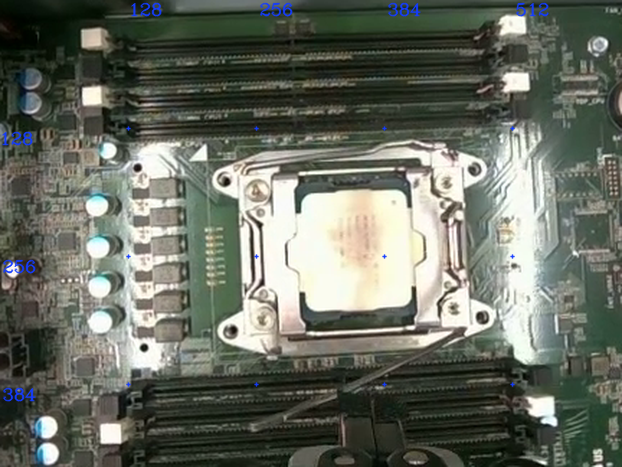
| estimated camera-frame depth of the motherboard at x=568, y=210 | 21.7 cm |
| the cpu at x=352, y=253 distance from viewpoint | 20.9 cm |
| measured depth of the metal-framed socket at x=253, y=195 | 21.1 cm |
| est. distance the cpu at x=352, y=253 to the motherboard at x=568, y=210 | 8.7 cm |
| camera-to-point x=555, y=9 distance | 21.6 cm |
